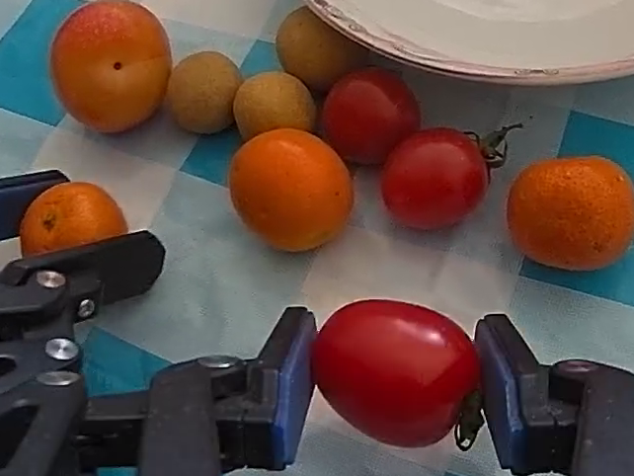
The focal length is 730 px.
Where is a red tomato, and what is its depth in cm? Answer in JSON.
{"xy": [398, 370], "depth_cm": 12.4}
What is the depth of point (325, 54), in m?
0.223
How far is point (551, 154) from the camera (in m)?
0.214
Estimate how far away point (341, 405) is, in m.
0.129
